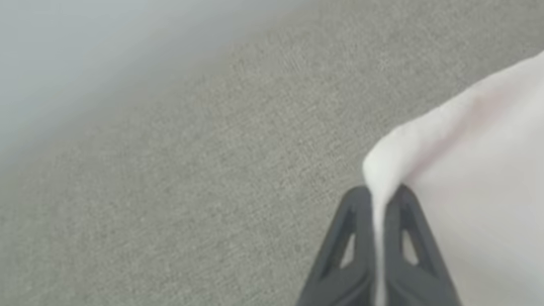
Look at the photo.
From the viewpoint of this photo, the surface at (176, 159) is 28.2 centimeters away.
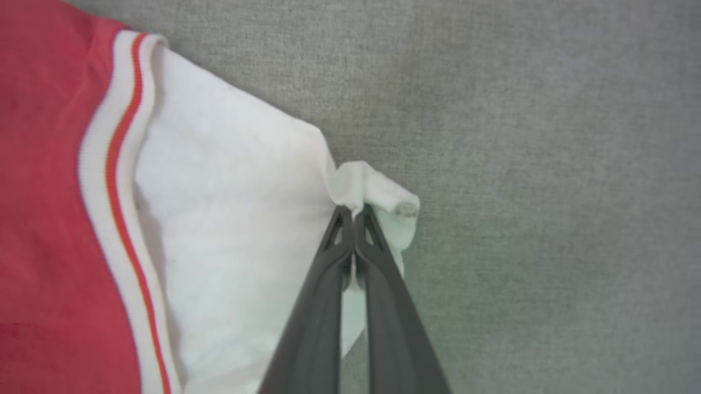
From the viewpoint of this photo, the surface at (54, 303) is 10.0 centimeters away.
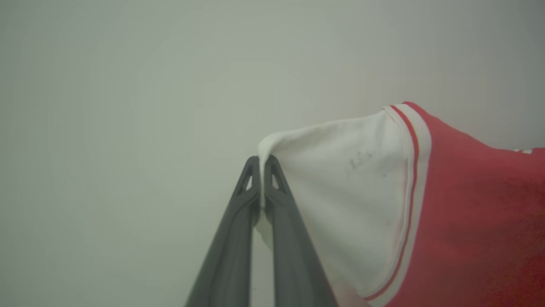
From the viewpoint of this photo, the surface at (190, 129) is 24.1 centimeters away.
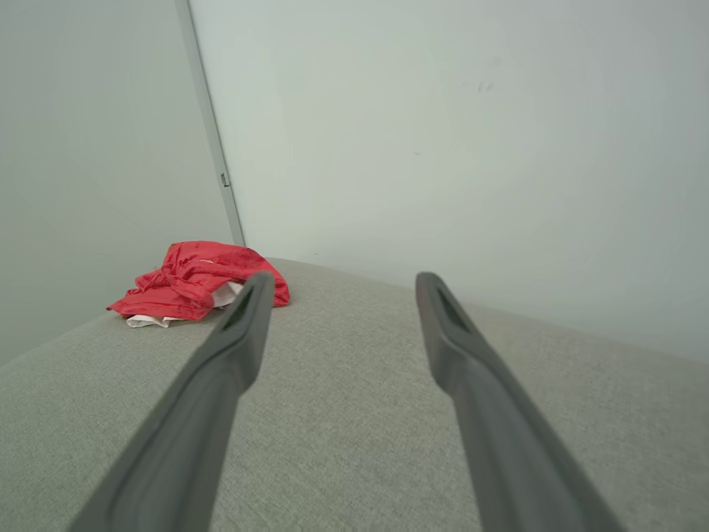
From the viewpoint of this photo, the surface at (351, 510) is 21.8 centimeters away.
